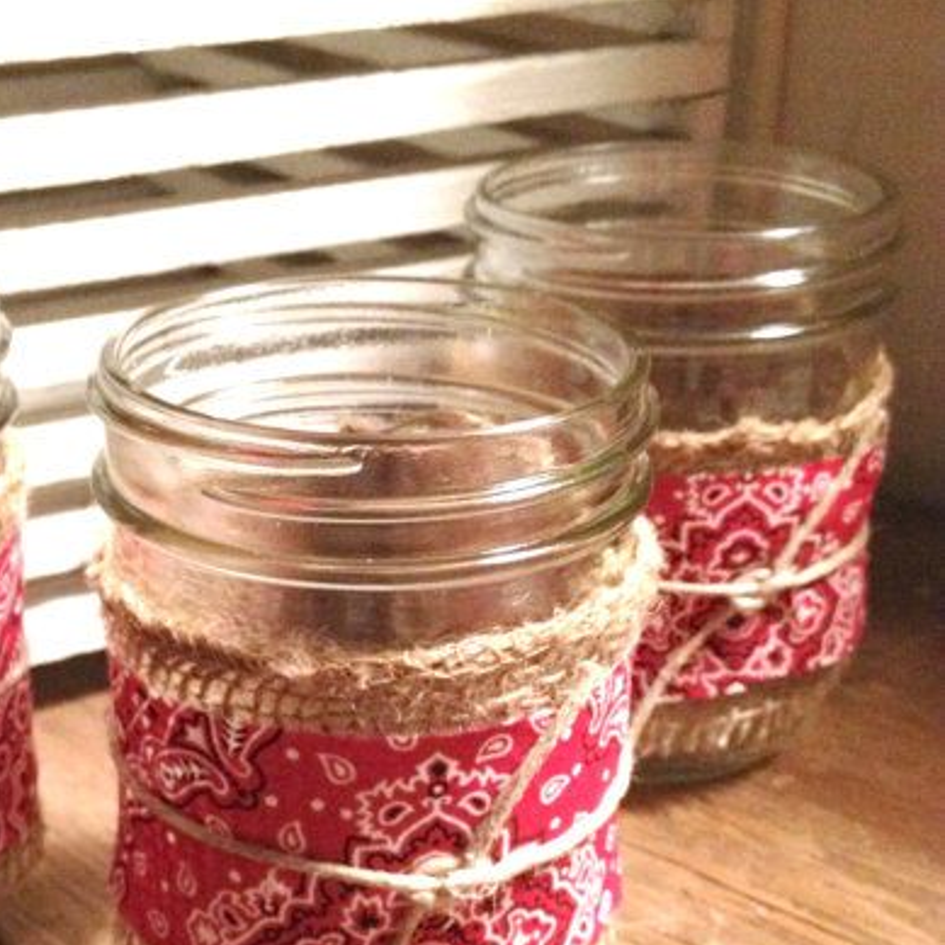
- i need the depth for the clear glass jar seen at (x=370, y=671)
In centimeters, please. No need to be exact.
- The camera is 42 centimeters from the clear glass jar seen at (x=370, y=671).
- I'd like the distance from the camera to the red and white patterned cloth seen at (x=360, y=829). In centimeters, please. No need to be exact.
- Approximately 43 centimeters.
